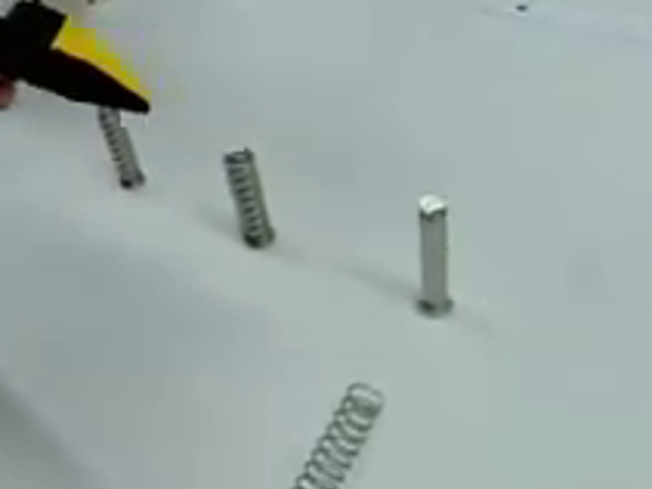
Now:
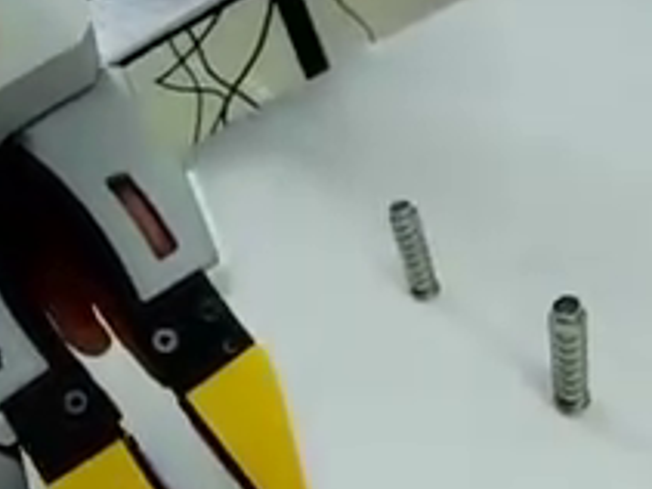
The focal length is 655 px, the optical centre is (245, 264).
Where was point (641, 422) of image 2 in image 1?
[325, 248]
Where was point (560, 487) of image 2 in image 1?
[255, 299]
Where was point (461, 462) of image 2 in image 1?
[171, 295]
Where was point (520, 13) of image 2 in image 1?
out of view
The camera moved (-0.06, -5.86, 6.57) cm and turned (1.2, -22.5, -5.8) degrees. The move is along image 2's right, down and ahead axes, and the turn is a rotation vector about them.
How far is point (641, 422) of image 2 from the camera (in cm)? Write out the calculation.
Match in image 1: (325, 248)
Lens distortion: too large to triangulate
Depth by eye: about 23.3 cm
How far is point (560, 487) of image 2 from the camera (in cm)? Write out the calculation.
Match in image 1: (255, 299)
Lens distortion: too large to triangulate
Depth by eye: about 22.9 cm
